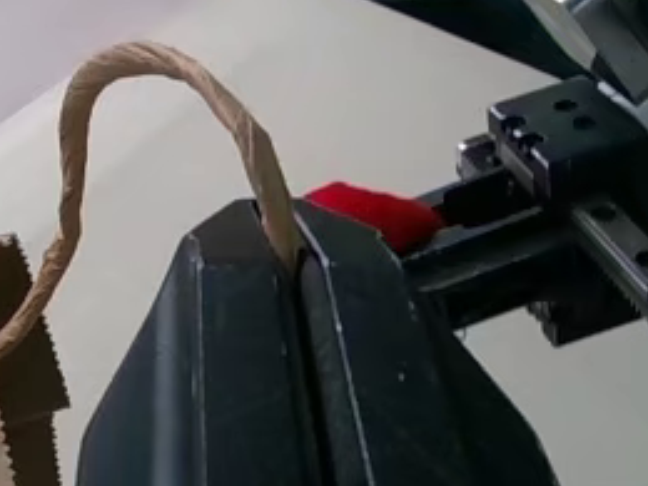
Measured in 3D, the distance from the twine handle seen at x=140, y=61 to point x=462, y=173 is seventeen centimetres.
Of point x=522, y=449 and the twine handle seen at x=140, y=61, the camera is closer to point x=522, y=449.
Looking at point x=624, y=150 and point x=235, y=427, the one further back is point x=624, y=150.
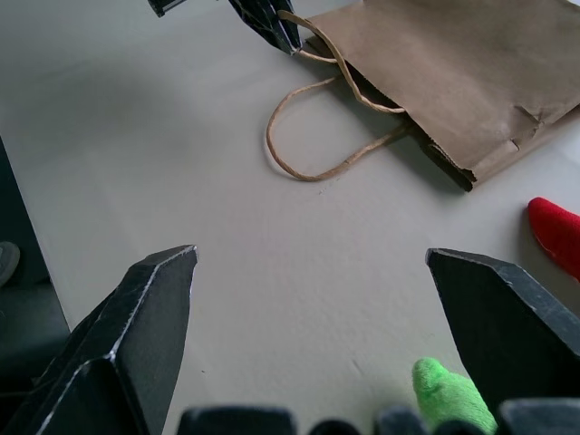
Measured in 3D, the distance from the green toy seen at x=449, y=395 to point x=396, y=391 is three centimetres.
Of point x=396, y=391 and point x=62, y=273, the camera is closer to point x=396, y=391.
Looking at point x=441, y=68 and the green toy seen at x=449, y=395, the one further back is point x=441, y=68.
